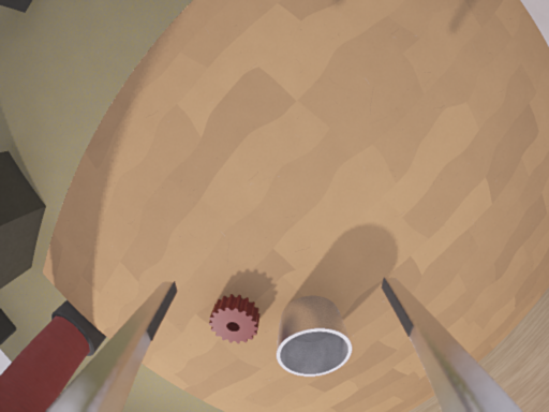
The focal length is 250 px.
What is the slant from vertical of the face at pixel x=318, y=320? ~1°
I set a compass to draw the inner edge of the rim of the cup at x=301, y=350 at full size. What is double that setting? ~0.062 metres
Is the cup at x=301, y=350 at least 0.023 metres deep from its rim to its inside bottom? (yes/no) Yes
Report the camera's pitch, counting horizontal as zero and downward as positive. ~74°
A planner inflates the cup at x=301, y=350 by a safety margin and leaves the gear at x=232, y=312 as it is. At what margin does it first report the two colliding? ~0.020 metres
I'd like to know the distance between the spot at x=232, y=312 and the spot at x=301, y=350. ~0.087 metres
